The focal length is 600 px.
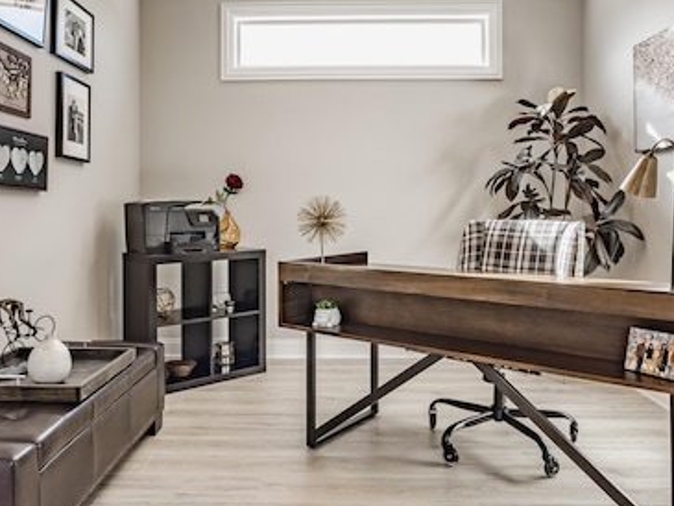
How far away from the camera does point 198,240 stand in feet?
12.6

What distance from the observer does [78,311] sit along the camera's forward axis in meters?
3.42

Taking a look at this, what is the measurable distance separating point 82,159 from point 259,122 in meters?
1.45

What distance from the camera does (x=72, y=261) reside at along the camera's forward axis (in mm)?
3311

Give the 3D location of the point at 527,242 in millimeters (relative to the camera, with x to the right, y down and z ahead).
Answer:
(881, -54, 2815)

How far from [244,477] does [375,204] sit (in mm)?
2391

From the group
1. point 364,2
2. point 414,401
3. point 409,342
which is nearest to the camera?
point 409,342

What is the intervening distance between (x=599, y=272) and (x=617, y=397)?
0.95m

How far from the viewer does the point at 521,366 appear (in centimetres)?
221

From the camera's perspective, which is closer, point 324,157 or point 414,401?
point 414,401

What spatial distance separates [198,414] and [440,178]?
2.37 metres

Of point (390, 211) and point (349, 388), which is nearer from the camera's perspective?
point (349, 388)

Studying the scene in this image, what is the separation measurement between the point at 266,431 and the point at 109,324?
1.46 meters

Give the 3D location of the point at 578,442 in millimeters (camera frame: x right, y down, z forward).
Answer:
(1149, 890, 2972)

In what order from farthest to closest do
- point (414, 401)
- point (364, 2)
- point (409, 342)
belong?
1. point (364, 2)
2. point (414, 401)
3. point (409, 342)

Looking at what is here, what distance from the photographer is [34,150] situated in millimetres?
2755

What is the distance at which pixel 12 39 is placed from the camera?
2586 mm

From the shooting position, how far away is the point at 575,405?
3507mm

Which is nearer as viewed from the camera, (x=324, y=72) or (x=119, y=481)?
(x=119, y=481)

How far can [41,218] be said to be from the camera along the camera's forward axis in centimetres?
293

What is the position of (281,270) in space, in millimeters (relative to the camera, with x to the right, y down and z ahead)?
(-258, 75, 2794)

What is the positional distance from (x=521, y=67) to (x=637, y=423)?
2544mm

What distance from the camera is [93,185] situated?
3.56 metres
